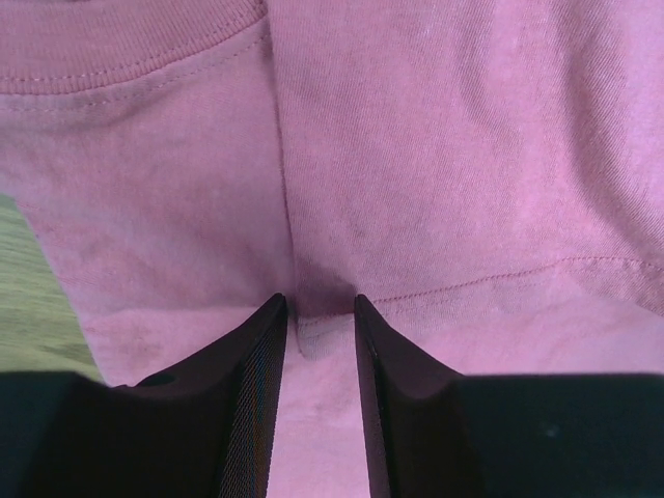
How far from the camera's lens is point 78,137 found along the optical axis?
11.0cm

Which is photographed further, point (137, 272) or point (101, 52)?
point (137, 272)

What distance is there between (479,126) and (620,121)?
0.146 feet

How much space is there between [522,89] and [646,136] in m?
0.04

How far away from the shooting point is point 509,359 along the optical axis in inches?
7.43

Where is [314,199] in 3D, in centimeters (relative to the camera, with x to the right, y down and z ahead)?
(-0.7, -1.8, 13.2)

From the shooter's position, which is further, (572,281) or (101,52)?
(572,281)

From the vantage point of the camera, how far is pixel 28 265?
13.3 centimetres

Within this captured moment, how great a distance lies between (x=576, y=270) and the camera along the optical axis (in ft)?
0.53

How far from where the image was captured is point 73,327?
5.86 inches

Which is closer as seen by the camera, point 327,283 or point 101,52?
point 101,52

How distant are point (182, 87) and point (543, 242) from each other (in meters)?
0.14

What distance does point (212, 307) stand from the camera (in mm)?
150

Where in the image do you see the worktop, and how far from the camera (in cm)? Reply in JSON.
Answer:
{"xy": [31, 280], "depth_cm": 13.6}

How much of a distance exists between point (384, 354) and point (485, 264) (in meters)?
0.08

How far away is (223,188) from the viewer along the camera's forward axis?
126mm

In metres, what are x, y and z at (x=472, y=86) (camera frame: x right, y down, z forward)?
(0.041, -0.050, 0.119)

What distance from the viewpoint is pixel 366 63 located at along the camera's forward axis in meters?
0.11
